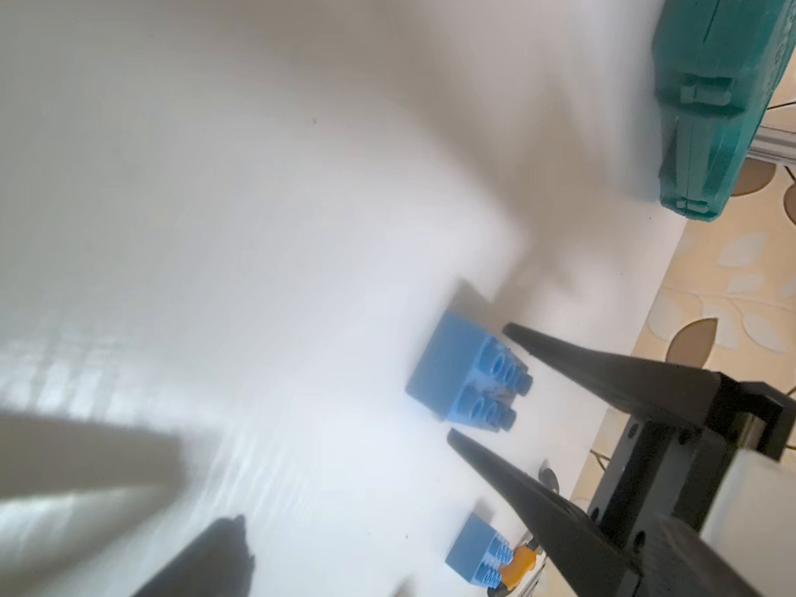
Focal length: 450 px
Distance the end effector must still advance to draw even with the blue brick seen at (472,376)? 2.5 in
Which direction and how far sideways to align the fingertips with the blue brick seen at (472,376)? 0.3 in right
